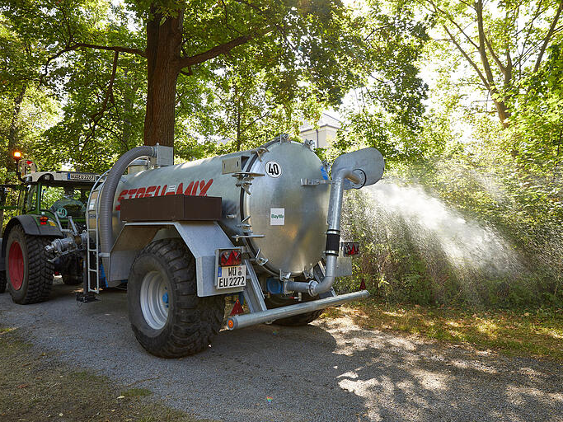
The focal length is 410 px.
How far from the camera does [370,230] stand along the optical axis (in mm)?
8035

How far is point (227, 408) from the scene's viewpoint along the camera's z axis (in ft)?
11.2

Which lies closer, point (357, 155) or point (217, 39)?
point (357, 155)

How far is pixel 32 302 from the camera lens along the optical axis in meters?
7.60

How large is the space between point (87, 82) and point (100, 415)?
1335 centimetres

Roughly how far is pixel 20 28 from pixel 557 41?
1310 cm

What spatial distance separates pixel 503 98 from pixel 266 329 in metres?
9.10

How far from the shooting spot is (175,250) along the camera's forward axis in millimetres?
4572

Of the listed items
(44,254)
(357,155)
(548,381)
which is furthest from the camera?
(44,254)

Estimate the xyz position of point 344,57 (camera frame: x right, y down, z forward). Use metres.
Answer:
(1.48, -3.58, 9.50)

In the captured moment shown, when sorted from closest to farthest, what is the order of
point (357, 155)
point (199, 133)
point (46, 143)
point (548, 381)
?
point (548, 381), point (357, 155), point (46, 143), point (199, 133)

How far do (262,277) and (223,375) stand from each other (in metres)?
1.31

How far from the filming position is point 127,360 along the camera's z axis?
15.2 feet

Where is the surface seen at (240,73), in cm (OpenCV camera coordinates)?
(-138, -461, 1373)

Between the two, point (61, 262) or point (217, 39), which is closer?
point (61, 262)

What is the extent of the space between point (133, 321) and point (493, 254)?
239 inches

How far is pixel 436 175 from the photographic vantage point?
8.36m

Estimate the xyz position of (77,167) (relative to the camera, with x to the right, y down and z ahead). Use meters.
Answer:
(-7.86, -1.67, 15.80)

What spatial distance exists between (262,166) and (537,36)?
15.5m

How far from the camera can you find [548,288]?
6.93 m

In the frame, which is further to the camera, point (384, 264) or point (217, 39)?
point (217, 39)

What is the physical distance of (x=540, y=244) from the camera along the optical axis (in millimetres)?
6930

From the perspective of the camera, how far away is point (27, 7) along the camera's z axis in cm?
1050
